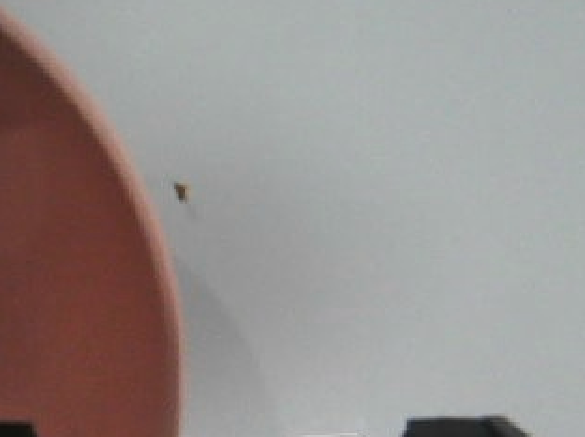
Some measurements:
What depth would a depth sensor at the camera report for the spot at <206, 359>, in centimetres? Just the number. 20.8
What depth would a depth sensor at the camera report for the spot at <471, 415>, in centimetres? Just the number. 22.0
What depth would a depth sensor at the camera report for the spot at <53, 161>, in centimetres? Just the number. 16.2
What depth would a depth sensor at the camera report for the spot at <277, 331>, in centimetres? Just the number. 21.2
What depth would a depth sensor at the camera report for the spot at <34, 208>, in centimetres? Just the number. 17.2
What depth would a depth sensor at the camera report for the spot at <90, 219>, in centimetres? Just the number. 16.2
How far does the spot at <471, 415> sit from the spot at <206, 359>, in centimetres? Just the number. 6.4
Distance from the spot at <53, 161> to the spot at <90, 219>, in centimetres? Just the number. 1.2
